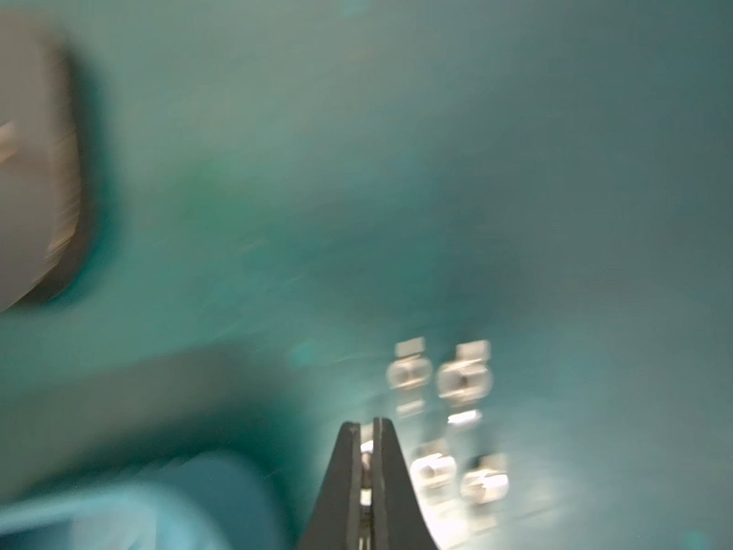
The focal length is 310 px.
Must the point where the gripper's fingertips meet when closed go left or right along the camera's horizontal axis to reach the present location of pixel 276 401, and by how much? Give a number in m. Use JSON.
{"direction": "left", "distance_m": 0.052}

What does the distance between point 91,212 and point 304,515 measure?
23.9 centimetres

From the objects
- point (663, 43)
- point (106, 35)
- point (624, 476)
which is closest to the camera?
point (624, 476)

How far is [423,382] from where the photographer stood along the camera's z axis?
0.178 meters

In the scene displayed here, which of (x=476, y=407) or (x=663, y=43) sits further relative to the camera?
(x=663, y=43)

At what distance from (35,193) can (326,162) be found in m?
0.212

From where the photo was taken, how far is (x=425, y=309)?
0.600 feet

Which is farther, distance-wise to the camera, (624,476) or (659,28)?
(659,28)

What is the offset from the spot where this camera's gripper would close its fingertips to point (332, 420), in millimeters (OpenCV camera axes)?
(-18, 29, 84)

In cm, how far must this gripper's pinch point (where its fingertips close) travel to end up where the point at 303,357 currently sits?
9.7

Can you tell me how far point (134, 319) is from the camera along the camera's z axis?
0.663 feet

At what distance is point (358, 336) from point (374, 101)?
0.470 ft

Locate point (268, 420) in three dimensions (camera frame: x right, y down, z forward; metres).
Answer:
(-0.060, 0.082, 0.182)

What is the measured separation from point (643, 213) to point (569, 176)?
0.042m

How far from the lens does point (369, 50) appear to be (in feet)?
0.695

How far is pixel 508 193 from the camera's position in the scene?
0.616 ft

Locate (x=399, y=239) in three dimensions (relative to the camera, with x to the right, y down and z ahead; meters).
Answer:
(0.019, -0.020, 0.190)

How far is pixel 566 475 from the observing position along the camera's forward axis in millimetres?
167

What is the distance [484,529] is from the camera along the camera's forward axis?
16.7cm

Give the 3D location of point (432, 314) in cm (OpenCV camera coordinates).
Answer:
(3.7, 2.1, 18.2)

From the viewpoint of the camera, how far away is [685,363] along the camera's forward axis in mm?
170

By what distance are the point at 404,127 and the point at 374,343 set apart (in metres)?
0.129

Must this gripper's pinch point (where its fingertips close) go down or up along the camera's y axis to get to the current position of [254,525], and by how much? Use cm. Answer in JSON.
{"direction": "down", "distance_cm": 6.4}

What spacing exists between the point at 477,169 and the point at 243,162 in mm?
155

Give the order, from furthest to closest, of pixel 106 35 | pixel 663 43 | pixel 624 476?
pixel 106 35, pixel 663 43, pixel 624 476

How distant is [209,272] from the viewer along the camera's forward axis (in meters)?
0.201
